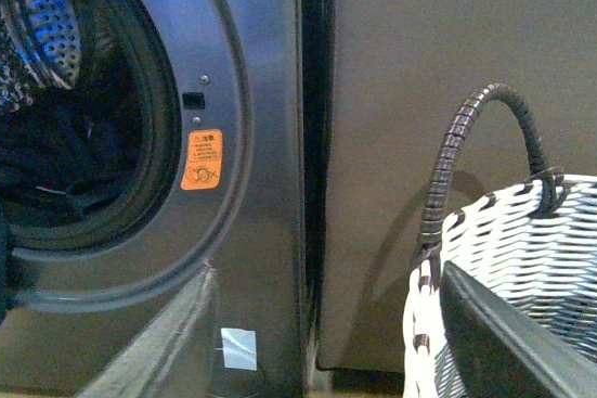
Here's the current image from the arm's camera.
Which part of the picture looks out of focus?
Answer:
The dark shapes along the bottom
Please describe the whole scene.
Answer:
A front-loading washing machine with a round, open doorway stands on the left, with dark fabric and a patterned cloth inside it. On the right is a white woven basket with dark stripes and a dark wrapped handle, in front of a plain grey panel. Two blurry dark shapes, likely the gripper's fingers, reach in from the bottom edge.
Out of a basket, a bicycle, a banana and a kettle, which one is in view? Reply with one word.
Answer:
Basket
How far in front of the end effector tip, along its axis, is the white woven basket at <521, 282>?
Answer:
19.4 cm
Could you tell me how far to the left or right the white woven basket at <521, 282> is from the fingers?
Answer:
19.3 cm to the right
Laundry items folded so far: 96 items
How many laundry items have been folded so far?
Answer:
So far, 96 items have been folded.
